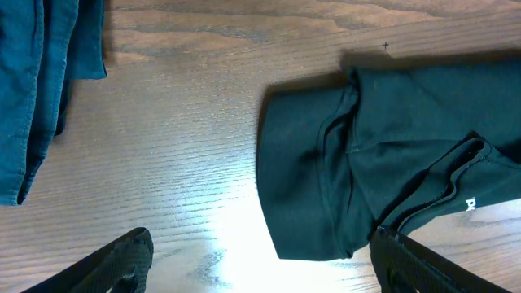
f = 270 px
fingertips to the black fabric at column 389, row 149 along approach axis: 16 cm
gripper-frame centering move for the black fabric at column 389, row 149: 13 cm right, then 4 cm down
